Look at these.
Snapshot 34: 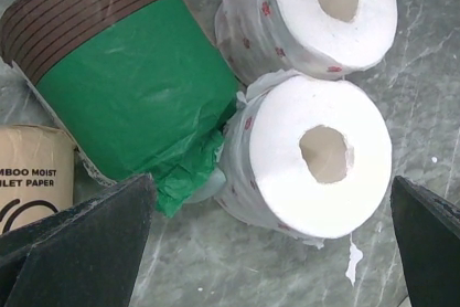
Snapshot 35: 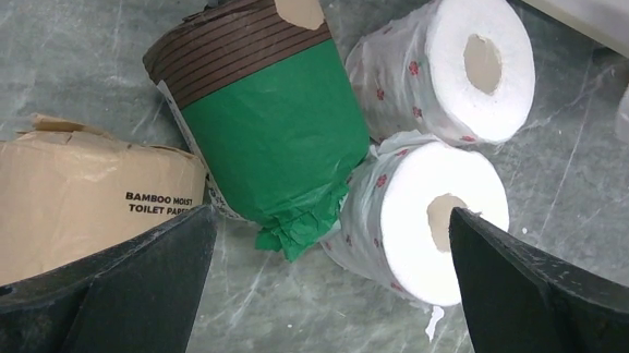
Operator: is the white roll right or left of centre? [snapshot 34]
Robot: right
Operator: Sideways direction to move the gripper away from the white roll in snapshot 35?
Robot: left
